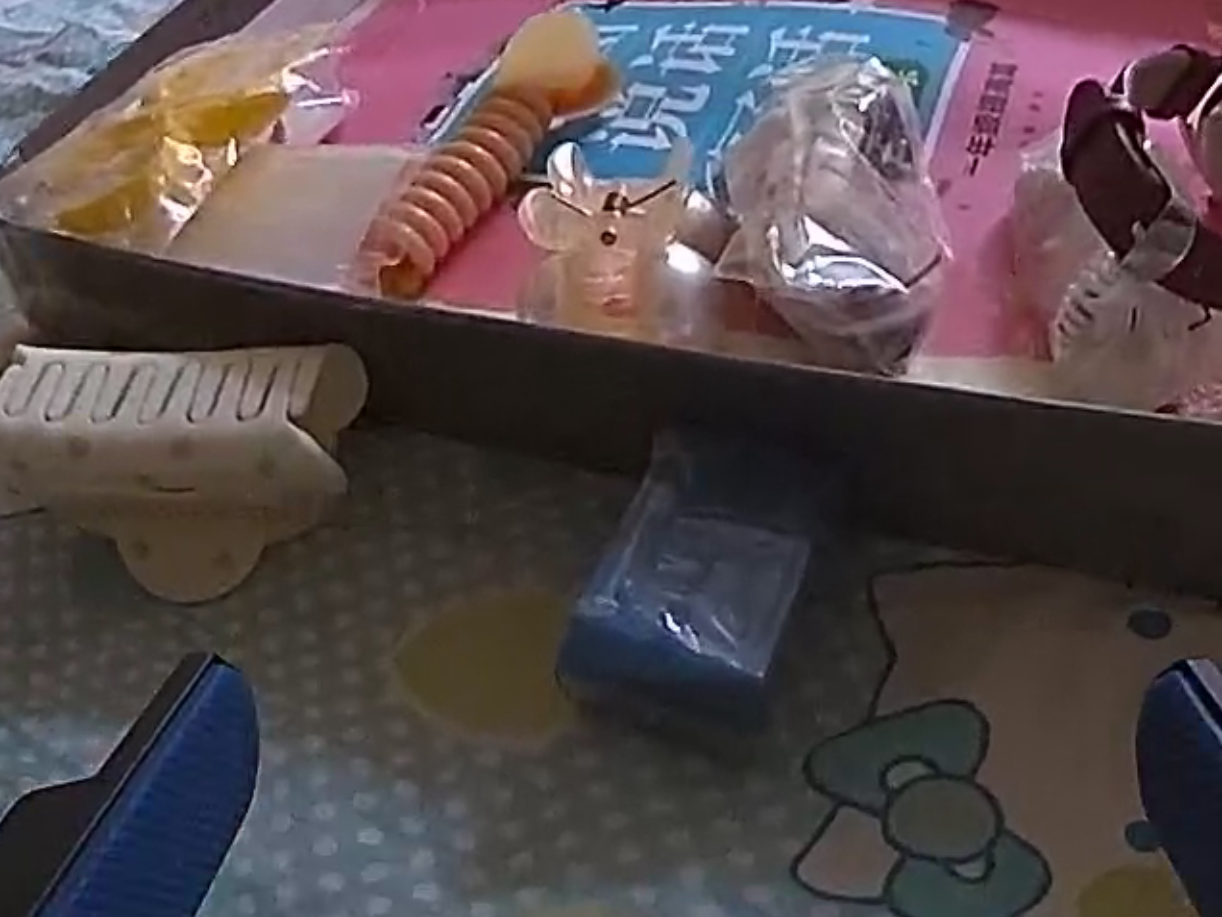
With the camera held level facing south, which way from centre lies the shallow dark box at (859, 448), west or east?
west

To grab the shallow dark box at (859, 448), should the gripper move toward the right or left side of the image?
right

